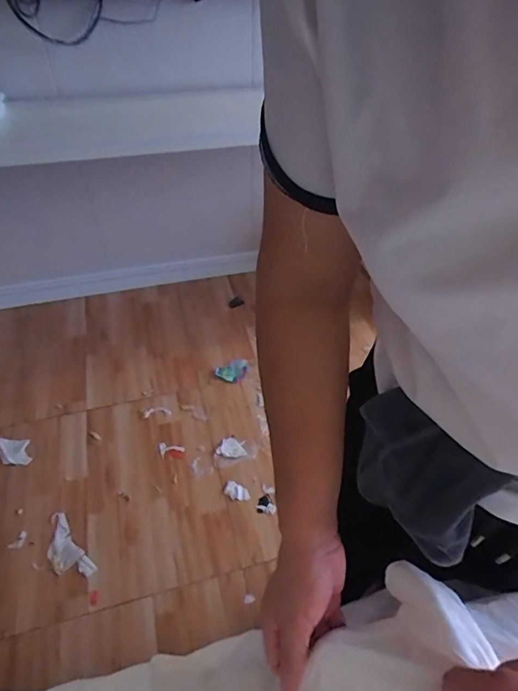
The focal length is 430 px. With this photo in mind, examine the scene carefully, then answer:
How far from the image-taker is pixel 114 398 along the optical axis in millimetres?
1448

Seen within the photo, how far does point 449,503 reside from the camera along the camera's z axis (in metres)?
0.332

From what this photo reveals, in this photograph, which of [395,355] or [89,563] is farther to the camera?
[89,563]

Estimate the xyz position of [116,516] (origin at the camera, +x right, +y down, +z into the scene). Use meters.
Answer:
(-0.391, 0.469, 1.191)

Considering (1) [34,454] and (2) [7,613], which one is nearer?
(2) [7,613]

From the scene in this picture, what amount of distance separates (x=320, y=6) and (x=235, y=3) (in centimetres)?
139.4

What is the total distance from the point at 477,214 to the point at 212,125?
1383 millimetres

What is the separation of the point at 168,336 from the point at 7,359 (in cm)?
53.7

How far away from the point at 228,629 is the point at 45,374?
96.8cm

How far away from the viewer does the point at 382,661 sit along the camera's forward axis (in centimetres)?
35.8

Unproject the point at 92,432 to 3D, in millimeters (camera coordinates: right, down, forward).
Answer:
(-518, 271, 1356)

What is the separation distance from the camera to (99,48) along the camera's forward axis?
1100 millimetres

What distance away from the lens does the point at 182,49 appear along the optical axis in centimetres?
124.6

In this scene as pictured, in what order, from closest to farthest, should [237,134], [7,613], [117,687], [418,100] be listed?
[418,100]
[117,687]
[7,613]
[237,134]

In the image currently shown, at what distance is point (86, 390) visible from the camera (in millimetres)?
1446

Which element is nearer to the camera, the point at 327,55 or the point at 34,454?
the point at 327,55

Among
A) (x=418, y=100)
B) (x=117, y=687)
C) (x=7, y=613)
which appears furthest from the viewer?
(x=7, y=613)

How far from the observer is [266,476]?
1274 millimetres

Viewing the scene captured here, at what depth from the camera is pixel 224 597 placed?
1.057 m

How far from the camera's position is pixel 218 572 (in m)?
1.095

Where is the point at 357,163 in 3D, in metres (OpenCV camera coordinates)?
(0.049, -0.090, 0.216)

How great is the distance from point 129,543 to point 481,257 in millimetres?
1175

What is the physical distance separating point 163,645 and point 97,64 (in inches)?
55.10
